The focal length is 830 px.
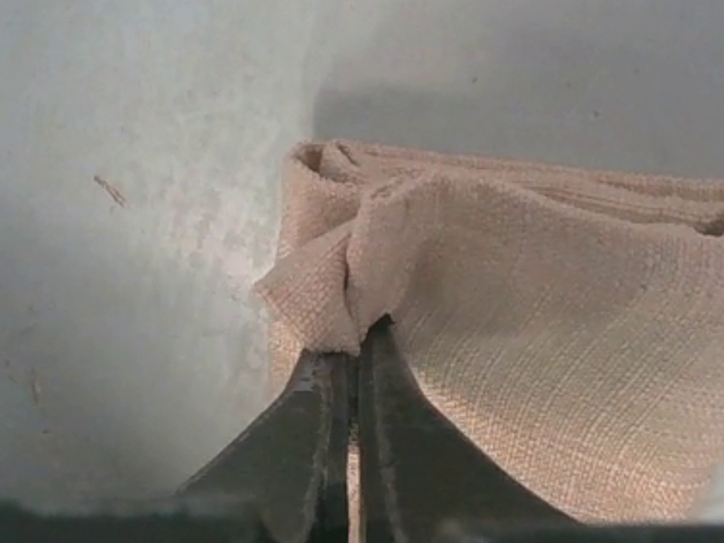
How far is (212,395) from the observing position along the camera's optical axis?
0.178m

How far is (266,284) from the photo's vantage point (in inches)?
5.00

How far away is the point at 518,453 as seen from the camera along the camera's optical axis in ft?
0.518

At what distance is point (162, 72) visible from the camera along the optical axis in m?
0.146

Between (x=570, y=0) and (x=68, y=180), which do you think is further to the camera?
(x=68, y=180)

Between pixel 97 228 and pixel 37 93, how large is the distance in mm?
28

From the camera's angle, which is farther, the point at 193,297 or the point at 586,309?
the point at 193,297

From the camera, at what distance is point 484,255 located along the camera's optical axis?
141 mm

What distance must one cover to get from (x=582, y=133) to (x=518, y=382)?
4.6 cm

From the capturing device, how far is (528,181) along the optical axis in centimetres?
14.0

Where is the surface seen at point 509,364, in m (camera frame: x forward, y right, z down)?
(0.151, 0.027, 0.017)

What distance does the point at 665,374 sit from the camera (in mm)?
146

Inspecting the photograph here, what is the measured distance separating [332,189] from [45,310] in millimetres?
77

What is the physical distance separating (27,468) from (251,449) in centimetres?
12.7

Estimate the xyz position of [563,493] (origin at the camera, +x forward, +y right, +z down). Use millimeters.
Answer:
(161, 39, 43)

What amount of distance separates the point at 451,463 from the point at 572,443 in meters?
0.077

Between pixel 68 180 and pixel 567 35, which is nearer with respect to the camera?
pixel 567 35

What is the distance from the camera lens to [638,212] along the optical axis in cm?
13.8

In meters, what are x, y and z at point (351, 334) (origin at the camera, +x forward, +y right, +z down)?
(0.131, -0.002, 0.010)

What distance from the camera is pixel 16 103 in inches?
6.02

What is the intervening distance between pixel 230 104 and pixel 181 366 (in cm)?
5.9
